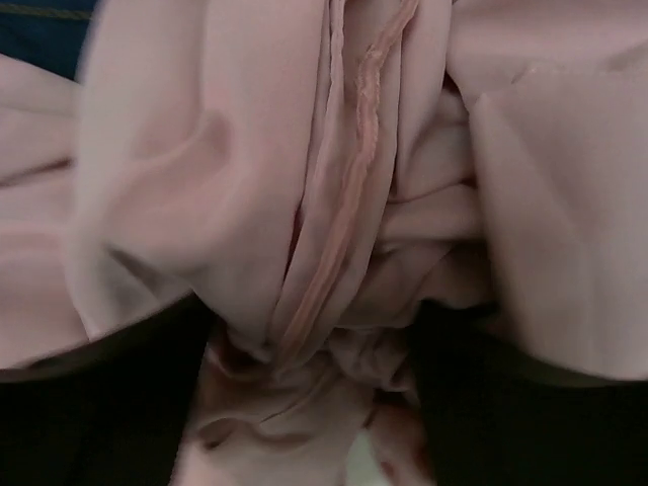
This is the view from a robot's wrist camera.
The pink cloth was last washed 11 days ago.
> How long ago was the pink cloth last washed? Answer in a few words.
11 days ago
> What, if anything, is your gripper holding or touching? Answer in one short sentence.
It appears to be touching bunched-up pale pink cloth.
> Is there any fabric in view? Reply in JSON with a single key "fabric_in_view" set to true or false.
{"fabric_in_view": true}
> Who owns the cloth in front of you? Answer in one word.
Unknown
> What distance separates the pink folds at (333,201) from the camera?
approximately 10.1 cm
